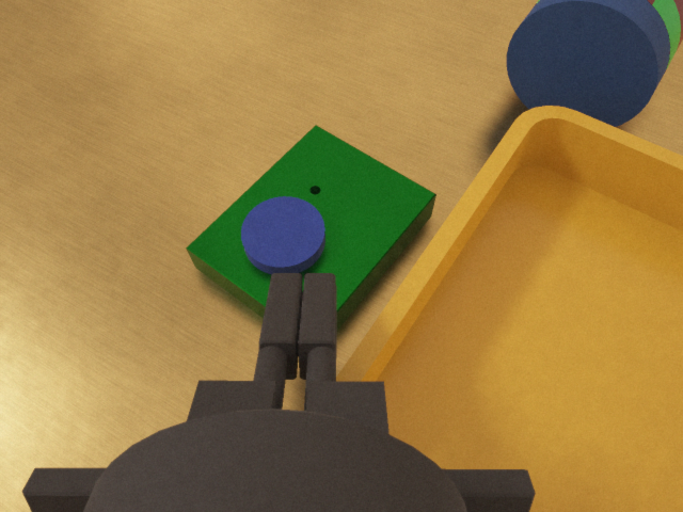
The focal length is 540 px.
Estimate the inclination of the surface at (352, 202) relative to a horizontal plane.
approximately 0°

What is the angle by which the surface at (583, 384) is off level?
approximately 0°

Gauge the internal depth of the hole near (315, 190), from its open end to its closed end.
approximately 0.3cm

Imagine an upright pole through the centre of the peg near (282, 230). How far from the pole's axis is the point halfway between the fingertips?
approximately 3.5cm

